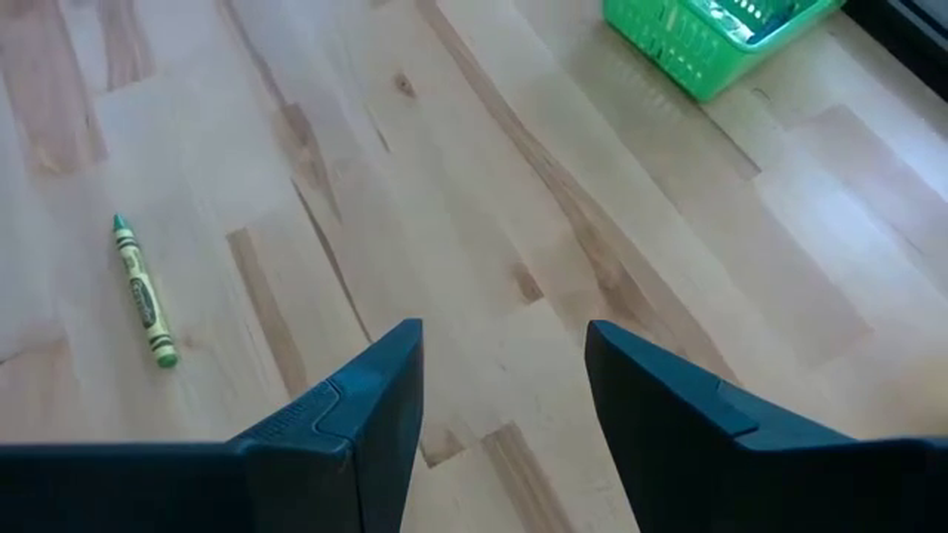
If the gripper moved a little to the right in this view, would it get closer to the yellow-green crayon?
no
To push the yellow-green crayon off the farther of the photo's left and right edges, which side of it do I poke, right or left?
left
